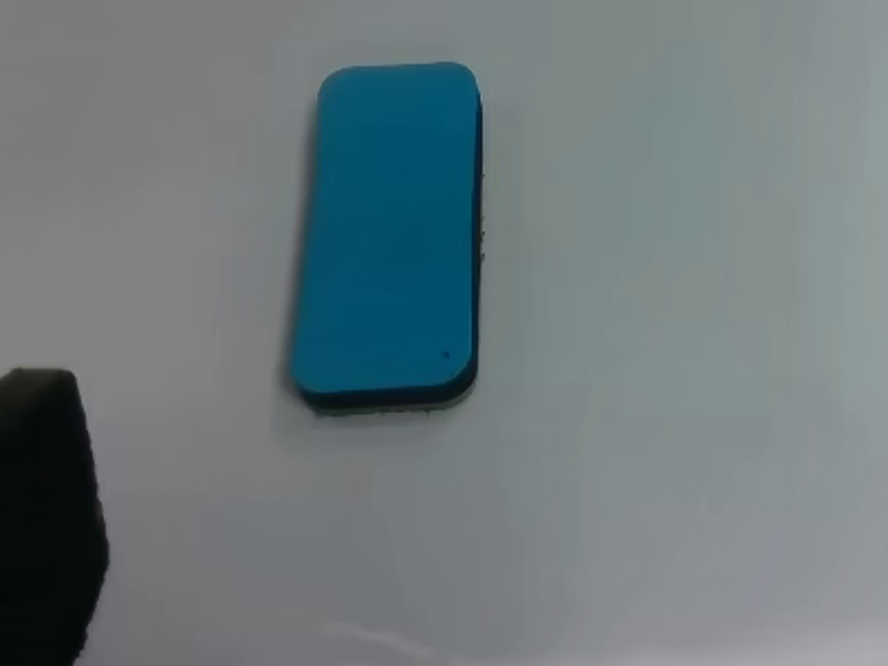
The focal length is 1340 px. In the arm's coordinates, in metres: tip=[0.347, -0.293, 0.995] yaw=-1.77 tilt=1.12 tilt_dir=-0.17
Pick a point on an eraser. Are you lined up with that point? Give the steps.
Eraser: pixel (391, 234)
Spot straight below the gripper: below the image
Offset right in the image ≈ -0.082 m
Offset up in the image ≈ 0.220 m
Image right, in the arm's axes = (cos(yaw), sin(yaw)) = (cos(-1.77), sin(-1.77)) = (-0.198, -0.980)
Image up, in the arm's axes = (-sin(yaw), cos(yaw)) = (0.980, -0.198)
Move = offset right × image right + offset up × image up = -0.082 × (-0.198, -0.980) + 0.220 × (0.980, -0.198) = (0.232, 0.037) m
Target = tip + move = (0.347, -0.293) + (0.232, 0.037) = (0.579, -0.256) m
Distance to move = √(0.232² + 0.037²) = 0.235 m
Lined up (within 0.02 m)? 0.235 ≥ 0.02, so no
